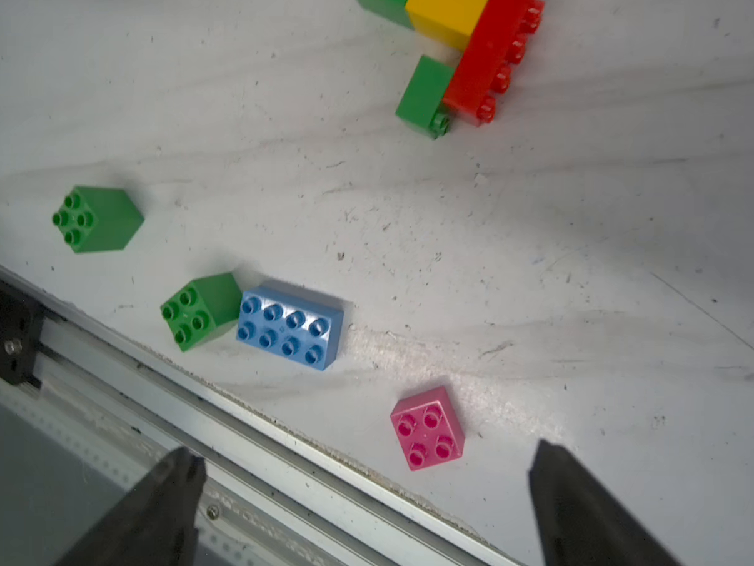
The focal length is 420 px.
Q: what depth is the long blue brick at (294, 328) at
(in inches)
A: 9.9 in.
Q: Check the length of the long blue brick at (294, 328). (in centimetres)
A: 6.5 cm.
